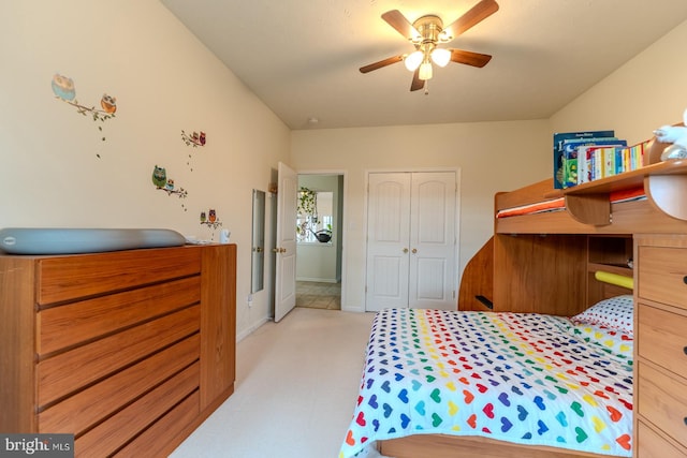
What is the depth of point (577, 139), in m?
1.330
